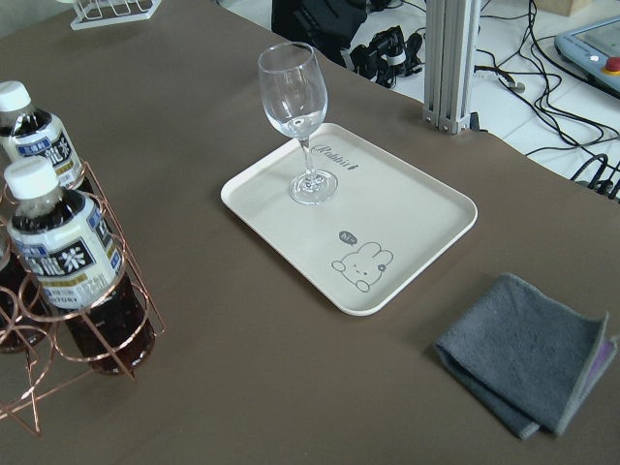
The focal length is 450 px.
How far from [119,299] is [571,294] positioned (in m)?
0.447

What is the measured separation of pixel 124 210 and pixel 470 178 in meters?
0.502

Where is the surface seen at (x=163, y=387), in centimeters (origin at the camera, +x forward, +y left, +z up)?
(47.5, 15.7, -16.5)

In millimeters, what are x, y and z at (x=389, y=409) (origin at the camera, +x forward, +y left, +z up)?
(422, -74, -168)

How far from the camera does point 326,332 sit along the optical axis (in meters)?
0.486

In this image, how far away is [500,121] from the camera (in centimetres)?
82.4

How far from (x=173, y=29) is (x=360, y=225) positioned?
31.82 inches

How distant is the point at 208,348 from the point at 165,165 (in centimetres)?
36.0

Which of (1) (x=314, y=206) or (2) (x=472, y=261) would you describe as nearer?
(2) (x=472, y=261)

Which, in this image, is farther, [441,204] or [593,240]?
[441,204]

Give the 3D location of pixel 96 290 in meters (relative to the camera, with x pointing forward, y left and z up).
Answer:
(0.368, 0.177, -0.049)

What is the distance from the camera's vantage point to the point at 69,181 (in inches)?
19.35

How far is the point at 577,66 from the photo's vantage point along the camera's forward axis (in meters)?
0.893

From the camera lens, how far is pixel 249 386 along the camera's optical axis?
46.0 cm

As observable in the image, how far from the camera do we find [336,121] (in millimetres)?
734

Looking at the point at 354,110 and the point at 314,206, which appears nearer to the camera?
the point at 314,206

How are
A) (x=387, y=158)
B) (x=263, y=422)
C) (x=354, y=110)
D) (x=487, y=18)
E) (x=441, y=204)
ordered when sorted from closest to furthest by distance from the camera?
(x=263, y=422) < (x=441, y=204) < (x=387, y=158) < (x=354, y=110) < (x=487, y=18)

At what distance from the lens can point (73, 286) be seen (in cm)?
35.6

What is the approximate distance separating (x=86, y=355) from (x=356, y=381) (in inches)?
10.35

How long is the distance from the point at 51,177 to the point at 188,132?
1.585 ft

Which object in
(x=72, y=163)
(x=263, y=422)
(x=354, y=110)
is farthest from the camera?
(x=354, y=110)

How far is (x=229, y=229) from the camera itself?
0.613 m

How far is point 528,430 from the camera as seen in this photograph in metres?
0.387
